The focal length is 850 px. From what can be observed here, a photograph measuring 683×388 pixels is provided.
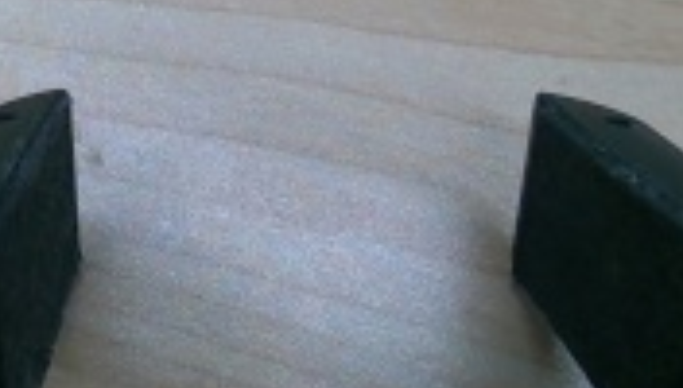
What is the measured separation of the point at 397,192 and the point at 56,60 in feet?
0.172

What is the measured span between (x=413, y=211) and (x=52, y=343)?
50 mm

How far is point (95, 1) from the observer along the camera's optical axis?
0.123m

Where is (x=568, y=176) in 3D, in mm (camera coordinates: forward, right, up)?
(89, 23, 2)

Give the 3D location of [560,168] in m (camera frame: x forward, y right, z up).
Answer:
(0.091, 0.022, 0.003)

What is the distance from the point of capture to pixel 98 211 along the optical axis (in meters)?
0.110

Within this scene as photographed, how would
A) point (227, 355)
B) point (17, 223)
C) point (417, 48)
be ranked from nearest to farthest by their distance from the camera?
point (17, 223)
point (227, 355)
point (417, 48)

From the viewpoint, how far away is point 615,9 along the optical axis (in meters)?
0.133

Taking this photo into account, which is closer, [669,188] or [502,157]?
[669,188]

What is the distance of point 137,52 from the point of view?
0.395ft

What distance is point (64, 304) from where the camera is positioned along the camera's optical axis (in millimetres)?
102

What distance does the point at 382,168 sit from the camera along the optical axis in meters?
0.117

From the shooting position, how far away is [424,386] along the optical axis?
0.106 meters

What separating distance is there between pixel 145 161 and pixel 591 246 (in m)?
0.058

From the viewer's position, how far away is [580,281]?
3.49 inches

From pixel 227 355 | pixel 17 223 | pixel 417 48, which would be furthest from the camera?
pixel 417 48

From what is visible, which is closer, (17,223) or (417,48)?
(17,223)

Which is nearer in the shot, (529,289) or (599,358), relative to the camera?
(599,358)

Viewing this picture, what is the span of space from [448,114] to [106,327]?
5.5 cm

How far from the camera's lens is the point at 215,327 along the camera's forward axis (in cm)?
10.6

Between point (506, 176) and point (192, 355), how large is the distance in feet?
0.160

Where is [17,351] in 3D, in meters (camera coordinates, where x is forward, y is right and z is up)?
(0.071, -0.028, -0.014)
